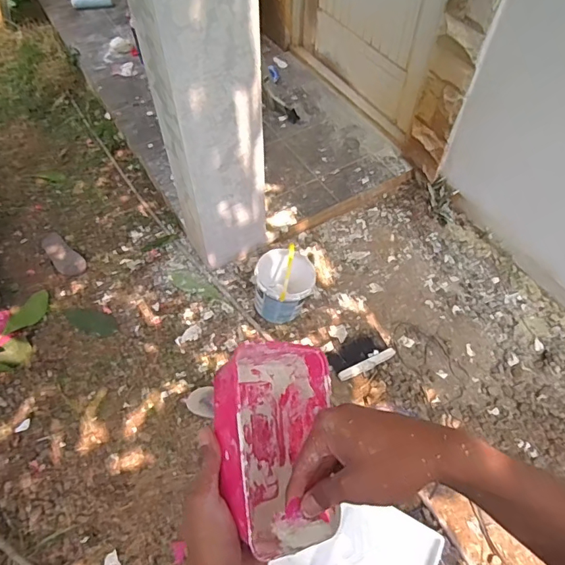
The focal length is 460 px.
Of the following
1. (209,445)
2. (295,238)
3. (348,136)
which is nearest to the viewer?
(209,445)

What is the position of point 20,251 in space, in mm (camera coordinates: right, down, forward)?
(-1005, -117, 1749)

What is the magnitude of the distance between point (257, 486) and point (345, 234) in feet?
5.027

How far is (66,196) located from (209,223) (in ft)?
2.721

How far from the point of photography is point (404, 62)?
5.977 feet

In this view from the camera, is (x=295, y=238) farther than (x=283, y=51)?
No

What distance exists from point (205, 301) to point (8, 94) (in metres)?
1.574

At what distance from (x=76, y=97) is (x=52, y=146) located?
0.304 meters

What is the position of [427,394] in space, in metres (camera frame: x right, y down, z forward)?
(0.473, 0.367, 1.494)

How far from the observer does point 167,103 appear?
3.857 feet

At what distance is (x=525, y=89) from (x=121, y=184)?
1568mm

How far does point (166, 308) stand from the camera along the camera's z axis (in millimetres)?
1633

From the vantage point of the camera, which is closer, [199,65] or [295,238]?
[199,65]

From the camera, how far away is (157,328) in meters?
1.582

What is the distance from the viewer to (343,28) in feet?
6.804

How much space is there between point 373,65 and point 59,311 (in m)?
1.652

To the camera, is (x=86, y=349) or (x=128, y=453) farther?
(x=86, y=349)

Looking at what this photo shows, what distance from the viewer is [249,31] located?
108.9 cm

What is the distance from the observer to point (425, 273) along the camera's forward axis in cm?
177.9

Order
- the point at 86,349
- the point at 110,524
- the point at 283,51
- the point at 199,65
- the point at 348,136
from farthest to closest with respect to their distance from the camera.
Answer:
the point at 283,51 > the point at 348,136 > the point at 86,349 > the point at 110,524 > the point at 199,65

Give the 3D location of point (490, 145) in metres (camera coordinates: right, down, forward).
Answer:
(0.736, -0.487, 1.618)

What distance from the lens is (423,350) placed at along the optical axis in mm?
1601

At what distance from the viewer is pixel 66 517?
1246 mm
